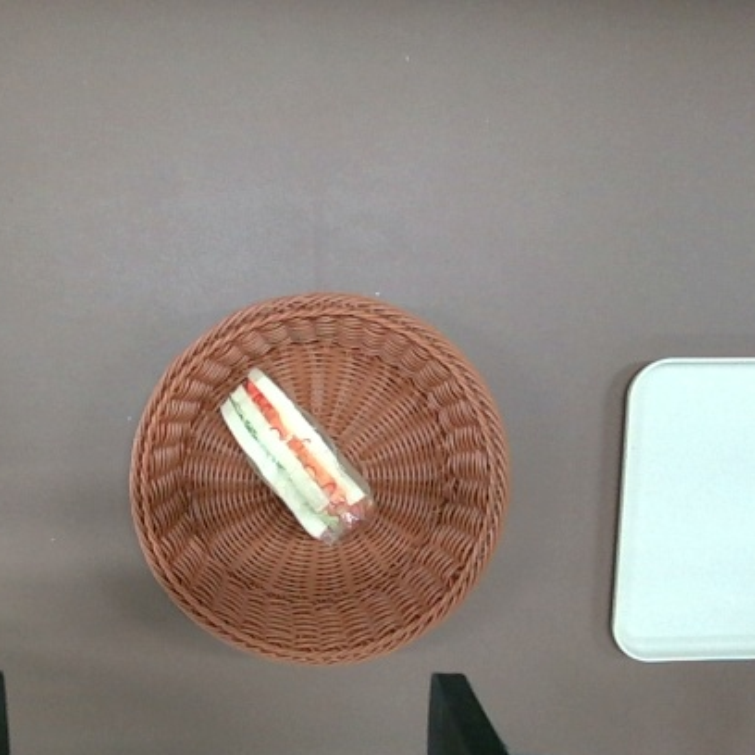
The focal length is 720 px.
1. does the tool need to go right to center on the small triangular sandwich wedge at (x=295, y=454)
Yes.
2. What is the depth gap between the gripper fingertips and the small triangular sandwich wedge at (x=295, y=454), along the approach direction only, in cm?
Around 38.1 cm to go.
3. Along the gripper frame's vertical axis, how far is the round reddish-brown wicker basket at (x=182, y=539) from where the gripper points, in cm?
Move the gripper 8.7 cm down.
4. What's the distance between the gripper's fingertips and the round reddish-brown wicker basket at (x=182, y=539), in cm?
I'd put it at 42.9 cm.
